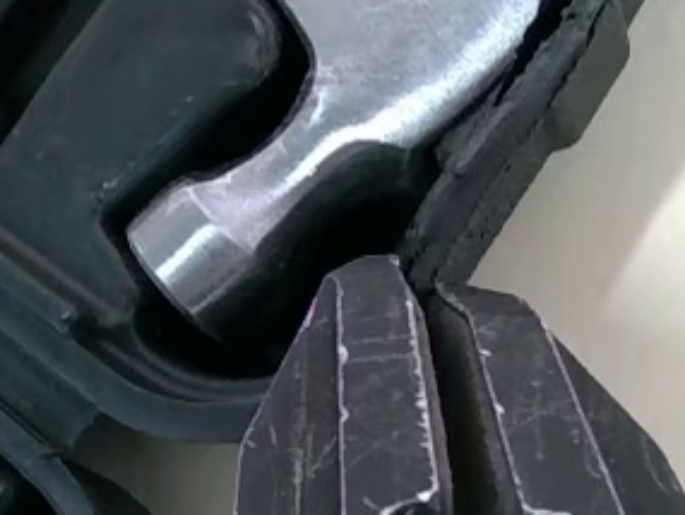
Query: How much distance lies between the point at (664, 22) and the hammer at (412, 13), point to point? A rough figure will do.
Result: ~44 mm
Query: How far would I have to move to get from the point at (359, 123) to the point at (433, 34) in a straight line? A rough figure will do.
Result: ~15 mm
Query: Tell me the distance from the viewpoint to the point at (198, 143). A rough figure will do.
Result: ~128 mm
